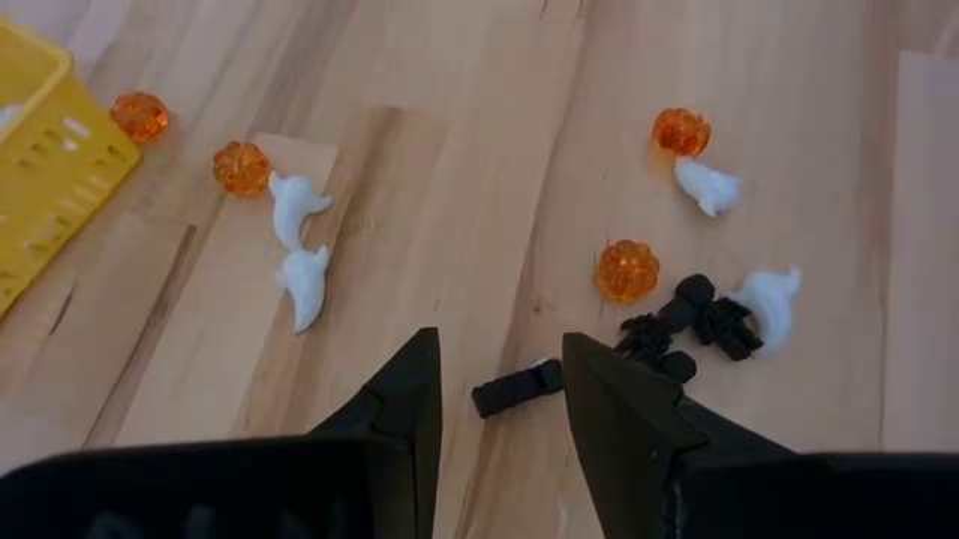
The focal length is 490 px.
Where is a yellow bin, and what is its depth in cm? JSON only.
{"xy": [68, 151], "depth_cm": 18.6}
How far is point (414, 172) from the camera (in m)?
0.21
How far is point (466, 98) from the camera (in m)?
0.22
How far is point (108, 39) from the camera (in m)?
0.24
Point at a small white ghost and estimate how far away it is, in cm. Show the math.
Position in the image: (711, 186)
Endpoints: (676, 177), (734, 202)
Size in pixels = sqrt((734 - 676)^2 + (202 - 177)^2) = 63 px
Physical size ≈ 2.4 cm
Depth = focal length * physical size / size in pixels = 490 * 2.4 / 63 = 18.7 cm
